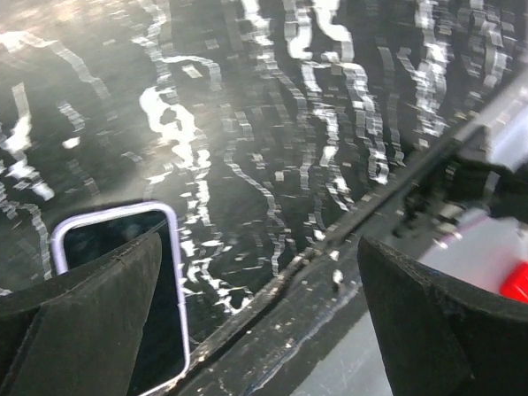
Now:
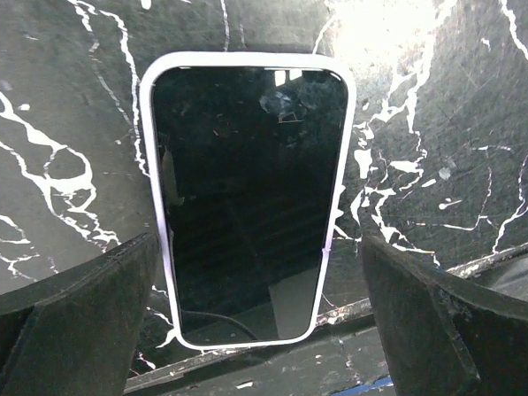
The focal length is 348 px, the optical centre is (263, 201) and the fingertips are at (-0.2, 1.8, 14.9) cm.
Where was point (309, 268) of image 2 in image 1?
[174, 320]
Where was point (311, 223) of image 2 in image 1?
[168, 290]
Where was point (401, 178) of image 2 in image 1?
[211, 250]
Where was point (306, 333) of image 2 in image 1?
[185, 368]
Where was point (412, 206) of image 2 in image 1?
[223, 264]
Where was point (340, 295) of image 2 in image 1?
[200, 333]
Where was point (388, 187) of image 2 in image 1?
[206, 257]
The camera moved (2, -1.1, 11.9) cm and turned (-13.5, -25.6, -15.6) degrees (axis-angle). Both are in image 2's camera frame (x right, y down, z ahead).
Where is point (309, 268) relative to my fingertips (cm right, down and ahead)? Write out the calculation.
Match in image 1: (174, 320)
Lens distortion: small
With the camera's turn undone = (174, 320) rotated by (13.5, 25.6, 15.6) degrees = (315, 226)
Disparity in y = 226 - 268 = -42 px
Pixels from centre = 226 - 201 = 25 px
Depth = (focal length · move down - pixels from centre · move ahead) / disparity = (348 · (-1.1) - 25 · 11.9) / (-42) = (-382.8 - 297.5) / (-42) = -680.3 / (-42) = 16.2 cm
Right of the camera = (x - centre x) · depth / focal length = (309 - 263) · 16.2 / 348 = 2.1 cm
Down from the camera = (y - centre y) · depth / focal length = (268 - 201) · 16.2 / 348 = 3.1 cm
Offset = (right, down, depth) - fingertips = (2.1, 3.1, 16.2) - (-0.2, 1.8, 14.9) = (2.3, 1.3, 1.3) cm
Between the fingers? no
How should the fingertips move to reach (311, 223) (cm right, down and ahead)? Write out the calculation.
Match in image 1: (168, 290)
Lens distortion: small, but there's too little parallax to triangulate reliably
Estimated depth ≈ 15.3 cm
Right of the camera = (x - centre x) · depth / focal length = (311 - 263) · 15.3 / 348 = 2.1 cm
Down from the camera = (y - centre y) · depth / focal length = (223 - 201) · 15.3 / 348 = 1.0 cm
Offset = (right, down, depth) - fingertips = (2.1, 1.0, 15.3) - (-0.2, 1.8, 14.9) = (2.3, -0.8, 0.4) cm
Between the fingers? maybe
